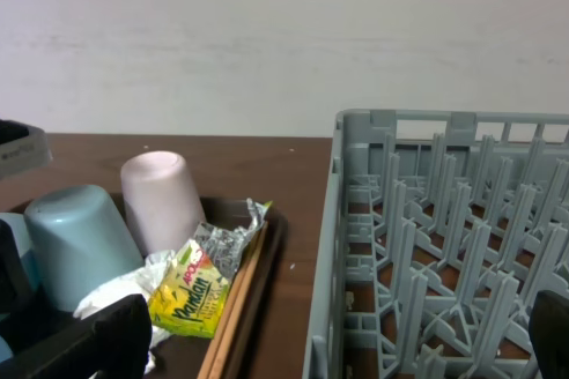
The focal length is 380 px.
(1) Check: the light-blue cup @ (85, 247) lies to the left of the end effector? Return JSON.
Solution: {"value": true}
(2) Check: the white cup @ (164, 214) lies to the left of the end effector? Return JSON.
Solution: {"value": true}
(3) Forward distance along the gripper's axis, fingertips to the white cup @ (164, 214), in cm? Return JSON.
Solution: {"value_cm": 22.3}
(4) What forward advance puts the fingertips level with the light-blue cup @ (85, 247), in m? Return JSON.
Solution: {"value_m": 0.164}
